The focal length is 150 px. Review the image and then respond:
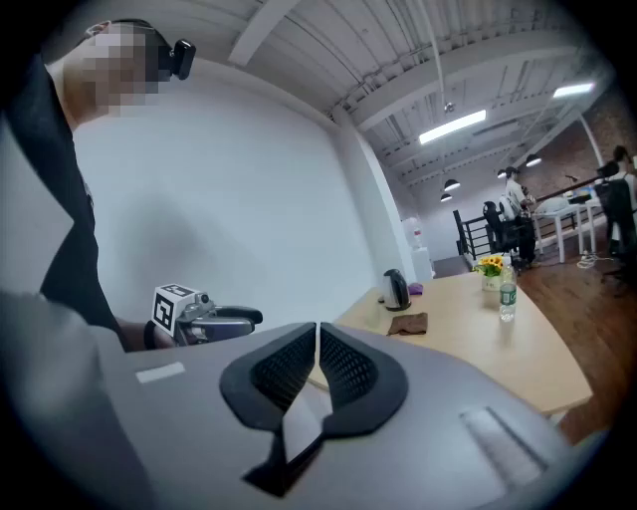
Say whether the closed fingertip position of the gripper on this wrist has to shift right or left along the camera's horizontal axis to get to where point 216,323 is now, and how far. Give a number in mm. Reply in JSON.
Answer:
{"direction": "left", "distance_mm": 150}

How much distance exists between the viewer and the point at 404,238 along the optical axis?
1.67 metres

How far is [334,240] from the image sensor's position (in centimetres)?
109.6

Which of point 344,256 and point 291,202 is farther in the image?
point 344,256

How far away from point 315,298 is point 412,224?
1.81 meters

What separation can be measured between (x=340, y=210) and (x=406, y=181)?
4553 mm

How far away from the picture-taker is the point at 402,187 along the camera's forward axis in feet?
14.59

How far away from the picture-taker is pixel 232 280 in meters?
0.56

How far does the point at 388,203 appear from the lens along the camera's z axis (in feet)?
5.02

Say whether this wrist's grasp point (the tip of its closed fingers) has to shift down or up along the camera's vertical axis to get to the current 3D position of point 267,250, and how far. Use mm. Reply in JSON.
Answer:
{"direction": "up", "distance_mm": 59}

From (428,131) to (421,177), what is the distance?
3.22 meters

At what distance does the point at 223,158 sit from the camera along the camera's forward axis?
62.0 cm

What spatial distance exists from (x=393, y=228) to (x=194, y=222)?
1551mm

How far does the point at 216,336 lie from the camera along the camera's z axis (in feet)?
0.62

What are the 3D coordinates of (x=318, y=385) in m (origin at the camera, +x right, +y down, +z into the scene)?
(-0.006, 0.461, 0.416)

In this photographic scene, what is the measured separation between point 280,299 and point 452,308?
0.83m

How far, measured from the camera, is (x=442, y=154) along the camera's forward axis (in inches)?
124.33

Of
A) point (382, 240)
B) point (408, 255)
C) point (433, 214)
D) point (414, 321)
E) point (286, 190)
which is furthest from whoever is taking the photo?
point (433, 214)

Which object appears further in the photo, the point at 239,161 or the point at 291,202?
the point at 291,202

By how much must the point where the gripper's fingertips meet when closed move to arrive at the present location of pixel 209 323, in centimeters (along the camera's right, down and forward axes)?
(-16.1, 5.6, 8.1)

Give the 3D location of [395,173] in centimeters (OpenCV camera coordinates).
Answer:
(238.6, -244.9, 413.0)

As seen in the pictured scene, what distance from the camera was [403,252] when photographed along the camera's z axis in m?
1.49

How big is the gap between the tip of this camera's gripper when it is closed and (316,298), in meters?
0.77

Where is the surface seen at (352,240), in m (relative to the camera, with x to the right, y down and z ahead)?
(0.285, -0.096, 1.269)

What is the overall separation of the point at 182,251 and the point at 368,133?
9.975ft

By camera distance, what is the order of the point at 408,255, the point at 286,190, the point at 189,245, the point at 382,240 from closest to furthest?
the point at 189,245, the point at 286,190, the point at 382,240, the point at 408,255

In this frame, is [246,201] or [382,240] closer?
[246,201]
